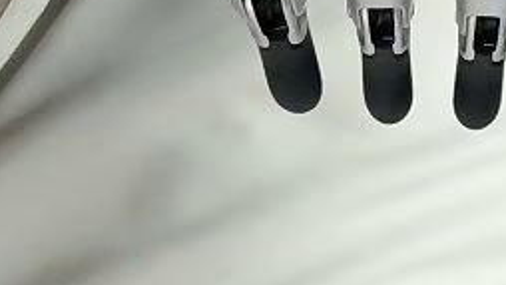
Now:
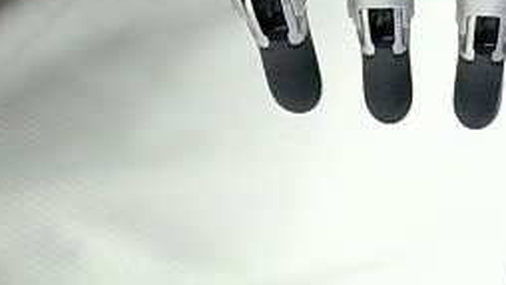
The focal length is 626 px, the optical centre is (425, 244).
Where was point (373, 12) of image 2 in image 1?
on the gripper
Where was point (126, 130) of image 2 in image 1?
hidden
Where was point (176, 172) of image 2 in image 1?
hidden
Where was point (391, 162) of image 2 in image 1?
hidden
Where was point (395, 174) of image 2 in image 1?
out of view
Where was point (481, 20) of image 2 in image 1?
on the gripper
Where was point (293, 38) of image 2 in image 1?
on the gripper
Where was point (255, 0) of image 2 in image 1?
on the gripper
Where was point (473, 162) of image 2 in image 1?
out of view
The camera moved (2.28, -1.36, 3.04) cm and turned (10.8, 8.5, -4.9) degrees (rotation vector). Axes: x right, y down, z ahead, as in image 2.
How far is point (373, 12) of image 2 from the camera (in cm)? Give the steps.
Same point in image 1: it moves with the camera, so can't triangulate
Depth ≈ 16.4 cm
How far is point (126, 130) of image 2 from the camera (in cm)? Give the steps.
Same point in image 1: hidden, so can't triangulate
Depth ≈ 32.8 cm
